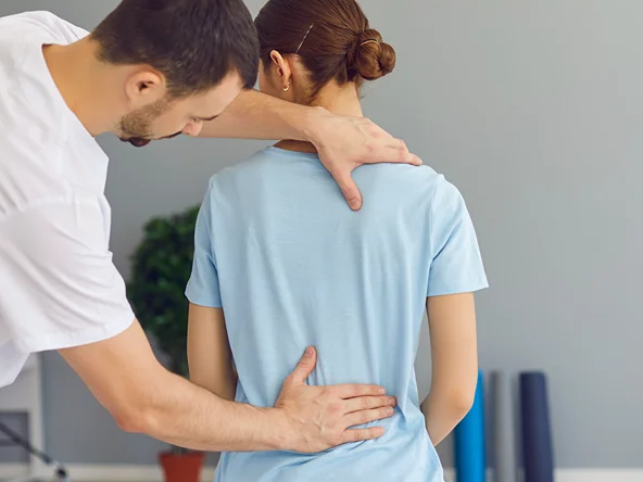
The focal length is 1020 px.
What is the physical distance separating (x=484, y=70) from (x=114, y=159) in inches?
68.3

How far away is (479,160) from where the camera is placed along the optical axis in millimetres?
4287

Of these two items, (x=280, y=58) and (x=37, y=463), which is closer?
(x=280, y=58)

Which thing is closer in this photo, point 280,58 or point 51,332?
point 51,332

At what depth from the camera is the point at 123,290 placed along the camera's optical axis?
1.33 m

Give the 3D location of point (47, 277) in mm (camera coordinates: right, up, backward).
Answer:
(-325, -44, -1238)

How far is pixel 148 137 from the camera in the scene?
142 centimetres

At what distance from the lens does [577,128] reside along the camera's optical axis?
4.18m

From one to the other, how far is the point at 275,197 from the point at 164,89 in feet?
1.02

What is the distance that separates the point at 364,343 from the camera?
1.57 m

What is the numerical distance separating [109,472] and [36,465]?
376 mm

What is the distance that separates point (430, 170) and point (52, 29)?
599 millimetres

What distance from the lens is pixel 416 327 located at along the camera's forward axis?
5.22 feet

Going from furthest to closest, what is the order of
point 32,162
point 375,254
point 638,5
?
1. point 638,5
2. point 375,254
3. point 32,162

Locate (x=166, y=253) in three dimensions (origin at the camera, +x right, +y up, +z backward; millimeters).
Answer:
(-635, -52, -4261)

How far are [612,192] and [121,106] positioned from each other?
10.3ft

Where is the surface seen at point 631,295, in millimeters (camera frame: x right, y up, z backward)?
(1266, -223, -4102)

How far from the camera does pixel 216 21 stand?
4.29 ft

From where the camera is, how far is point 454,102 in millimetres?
4326

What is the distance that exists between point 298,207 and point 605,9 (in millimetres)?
2984

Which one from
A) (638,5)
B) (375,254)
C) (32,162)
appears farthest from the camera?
(638,5)

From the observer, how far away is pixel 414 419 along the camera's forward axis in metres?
1.59

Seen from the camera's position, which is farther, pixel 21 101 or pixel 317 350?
pixel 317 350
